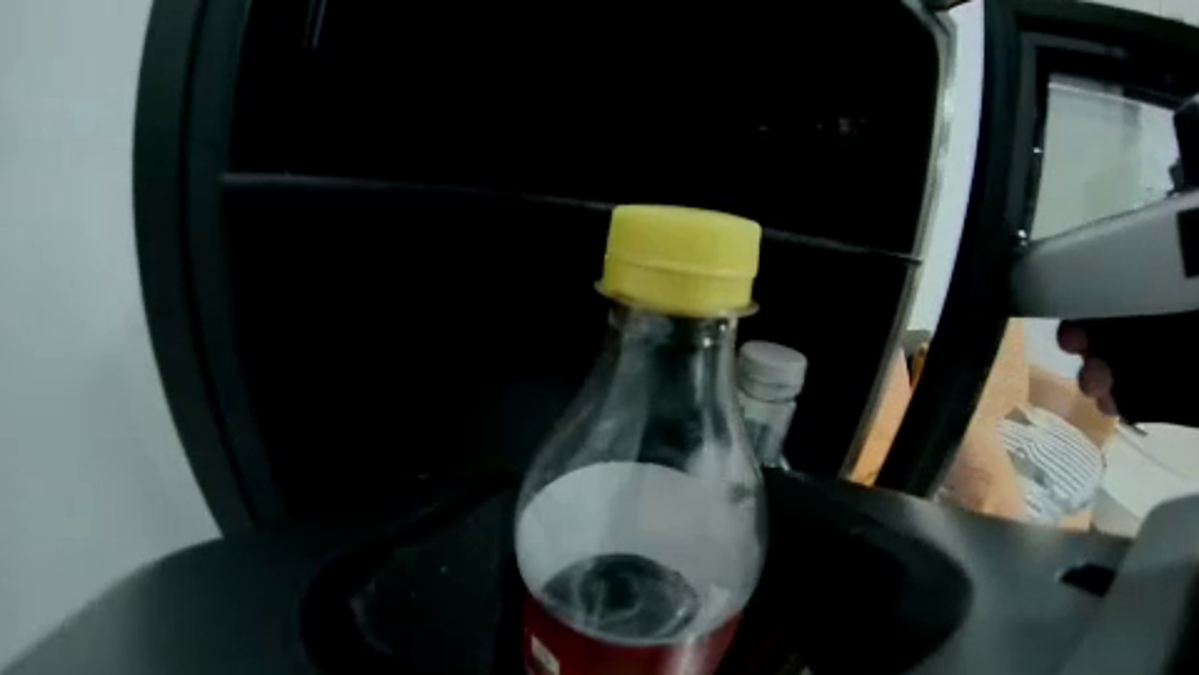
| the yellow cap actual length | 1 inch. |
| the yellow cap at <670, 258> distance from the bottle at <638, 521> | 2 inches. |
